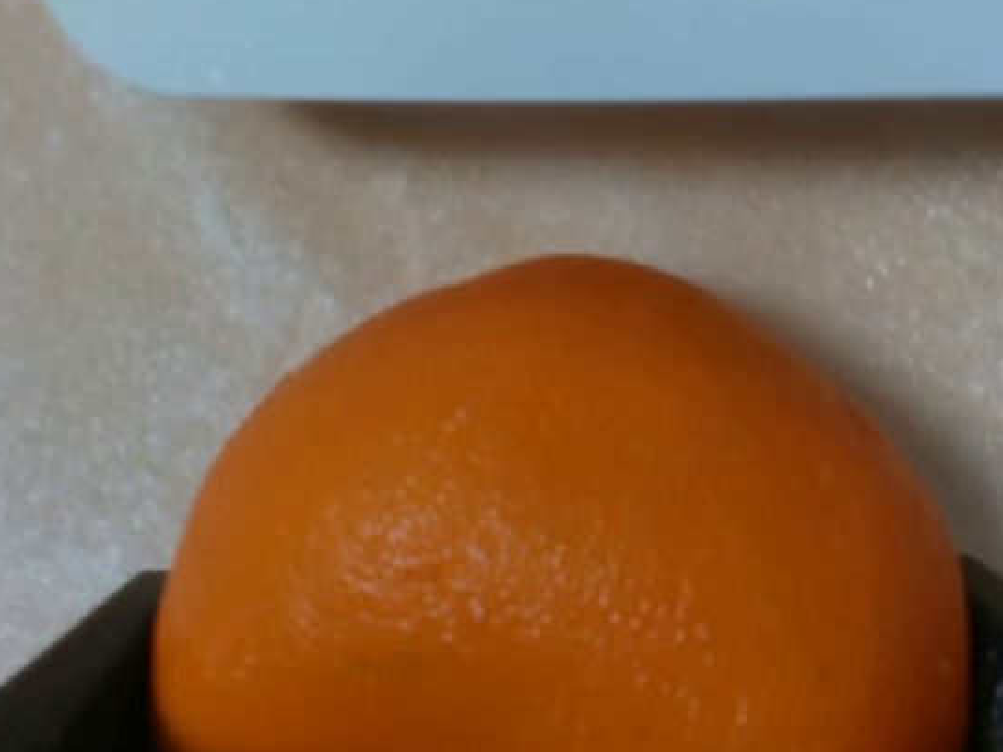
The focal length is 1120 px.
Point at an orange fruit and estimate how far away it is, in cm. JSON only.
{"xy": [554, 540], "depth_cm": 7.9}
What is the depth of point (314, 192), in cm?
13.2
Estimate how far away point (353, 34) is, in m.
0.095
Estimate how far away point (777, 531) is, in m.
0.081
